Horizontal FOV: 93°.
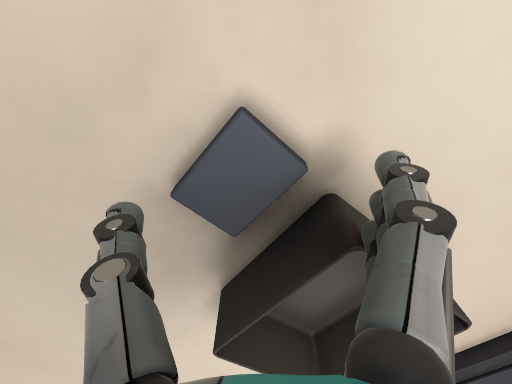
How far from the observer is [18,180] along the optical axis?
0.584 ft

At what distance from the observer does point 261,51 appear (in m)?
0.137

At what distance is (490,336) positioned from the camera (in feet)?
0.957

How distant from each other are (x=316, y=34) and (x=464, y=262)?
9.41 inches

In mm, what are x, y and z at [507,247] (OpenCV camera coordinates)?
(223, 49, 216)

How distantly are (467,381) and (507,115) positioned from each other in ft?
1.117

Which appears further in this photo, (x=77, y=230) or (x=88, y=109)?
(x=77, y=230)

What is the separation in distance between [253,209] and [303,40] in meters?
0.108

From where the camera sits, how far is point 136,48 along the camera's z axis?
136 mm

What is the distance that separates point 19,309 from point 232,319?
0.242 meters

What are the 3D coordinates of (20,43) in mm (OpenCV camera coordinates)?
(-130, -82, 134)

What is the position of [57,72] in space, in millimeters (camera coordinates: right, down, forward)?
(-115, -69, 142)

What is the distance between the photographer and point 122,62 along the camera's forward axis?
13.9cm

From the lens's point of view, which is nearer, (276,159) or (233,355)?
(276,159)

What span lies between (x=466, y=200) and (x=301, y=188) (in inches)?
5.13

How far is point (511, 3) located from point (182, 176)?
210 millimetres

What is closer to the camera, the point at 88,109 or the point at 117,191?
the point at 88,109

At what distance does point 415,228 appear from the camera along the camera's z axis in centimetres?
6.1

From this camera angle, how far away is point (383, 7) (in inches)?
4.99

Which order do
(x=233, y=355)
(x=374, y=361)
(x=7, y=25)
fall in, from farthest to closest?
(x=233, y=355), (x=7, y=25), (x=374, y=361)

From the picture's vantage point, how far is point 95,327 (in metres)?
0.064

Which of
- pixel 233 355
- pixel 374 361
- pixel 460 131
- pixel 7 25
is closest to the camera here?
pixel 374 361

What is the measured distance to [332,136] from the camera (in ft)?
0.533
